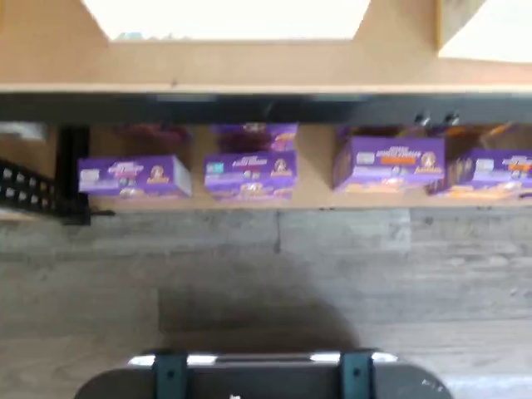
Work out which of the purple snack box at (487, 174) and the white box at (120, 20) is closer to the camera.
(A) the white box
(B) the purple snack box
A
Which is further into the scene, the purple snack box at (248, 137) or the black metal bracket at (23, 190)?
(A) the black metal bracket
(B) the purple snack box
B
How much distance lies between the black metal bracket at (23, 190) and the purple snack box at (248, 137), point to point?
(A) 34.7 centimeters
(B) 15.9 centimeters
A
